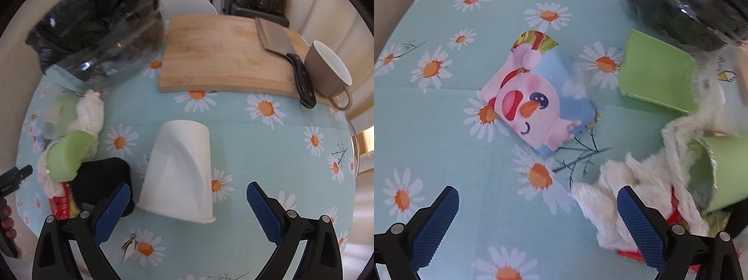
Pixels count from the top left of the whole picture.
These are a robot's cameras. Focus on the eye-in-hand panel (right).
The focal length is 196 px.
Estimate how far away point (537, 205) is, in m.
0.158
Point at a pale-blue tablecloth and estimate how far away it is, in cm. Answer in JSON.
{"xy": [461, 149], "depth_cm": 17.5}
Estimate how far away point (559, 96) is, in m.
0.149
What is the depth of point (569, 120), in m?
0.153
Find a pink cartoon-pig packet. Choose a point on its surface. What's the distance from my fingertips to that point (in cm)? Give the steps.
Where the fingertips would meet: pixel (536, 184), depth ~ 13.1 cm
Pink cartoon-pig packet: pixel (533, 104), depth ~ 15.3 cm
Ahead = object depth - fingertip depth = 15.3 - 13.1 = 2.2 cm
Right of the fingertips ~ -0.2 cm
Down from the fingertips ~ -5.8 cm
Total distance = sqrt(ahead**2 + right**2 + down**2) = sqrt(2.2**2 + (-0.2)**2 + (-5.8)**2) = 6.2 cm
